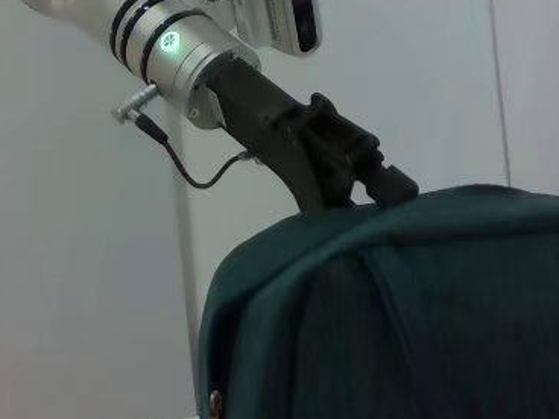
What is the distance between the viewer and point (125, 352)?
57.07 inches

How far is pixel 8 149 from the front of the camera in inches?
53.98

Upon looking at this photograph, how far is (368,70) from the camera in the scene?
36.32 inches

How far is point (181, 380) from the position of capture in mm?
1479

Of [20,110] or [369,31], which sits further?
[20,110]

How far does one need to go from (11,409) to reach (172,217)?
0.381 meters

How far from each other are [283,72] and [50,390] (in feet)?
2.183

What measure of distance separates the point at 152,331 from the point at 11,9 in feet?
1.780

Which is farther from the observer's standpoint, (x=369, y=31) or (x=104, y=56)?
(x=104, y=56)

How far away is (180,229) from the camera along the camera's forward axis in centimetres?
145.0

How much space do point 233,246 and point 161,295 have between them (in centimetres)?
23.4

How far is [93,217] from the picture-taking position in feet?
4.644

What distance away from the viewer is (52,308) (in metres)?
1.411

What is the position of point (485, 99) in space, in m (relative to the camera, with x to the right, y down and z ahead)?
(0.172, -0.093, 0.780)

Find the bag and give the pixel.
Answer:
[450,387]

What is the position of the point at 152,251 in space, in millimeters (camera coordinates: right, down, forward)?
(-200, 66, 1446)

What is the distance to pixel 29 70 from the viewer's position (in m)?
1.370

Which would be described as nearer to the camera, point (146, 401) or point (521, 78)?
point (521, 78)
